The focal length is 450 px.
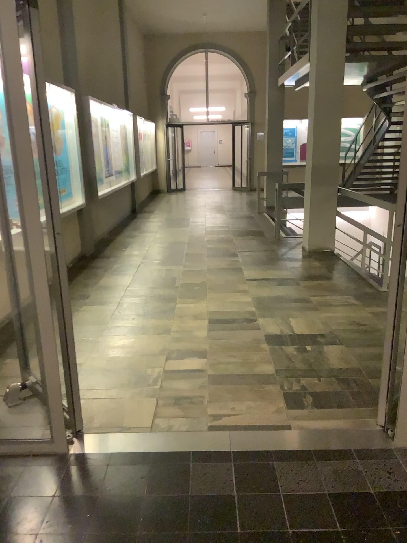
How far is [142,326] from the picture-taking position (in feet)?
12.6

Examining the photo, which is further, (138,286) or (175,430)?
(138,286)

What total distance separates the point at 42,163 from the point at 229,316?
2.40m

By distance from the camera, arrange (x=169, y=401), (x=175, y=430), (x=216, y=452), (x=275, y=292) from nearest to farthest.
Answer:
(x=216, y=452), (x=175, y=430), (x=169, y=401), (x=275, y=292)

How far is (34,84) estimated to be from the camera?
1.94 meters

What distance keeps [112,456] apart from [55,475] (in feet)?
0.90

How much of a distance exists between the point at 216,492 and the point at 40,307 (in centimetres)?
115

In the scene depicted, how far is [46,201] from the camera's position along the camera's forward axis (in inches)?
82.2

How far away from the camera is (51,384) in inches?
84.2

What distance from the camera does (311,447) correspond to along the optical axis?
2260 mm

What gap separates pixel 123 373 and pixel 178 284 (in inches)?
78.3

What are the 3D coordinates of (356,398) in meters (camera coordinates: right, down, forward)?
(0.90, 0.78, 2.65)

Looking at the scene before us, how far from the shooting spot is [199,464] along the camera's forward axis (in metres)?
2.15

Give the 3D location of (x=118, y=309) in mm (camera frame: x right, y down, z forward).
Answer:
(-790, 415, 4246)

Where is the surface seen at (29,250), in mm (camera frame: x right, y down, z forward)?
(-789, -69, 2057)

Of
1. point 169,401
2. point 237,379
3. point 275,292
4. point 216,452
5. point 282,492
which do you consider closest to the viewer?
point 282,492

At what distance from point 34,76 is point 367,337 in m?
2.89

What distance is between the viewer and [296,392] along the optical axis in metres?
2.76

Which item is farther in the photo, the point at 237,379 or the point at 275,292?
the point at 275,292

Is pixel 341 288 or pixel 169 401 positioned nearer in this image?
pixel 169 401

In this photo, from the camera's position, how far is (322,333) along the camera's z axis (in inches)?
143

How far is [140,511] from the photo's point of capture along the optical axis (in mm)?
1892

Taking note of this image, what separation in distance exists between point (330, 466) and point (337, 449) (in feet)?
0.44
